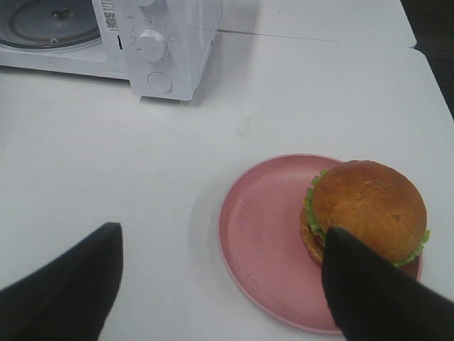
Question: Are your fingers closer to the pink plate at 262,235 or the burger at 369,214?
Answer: Looks like the burger.

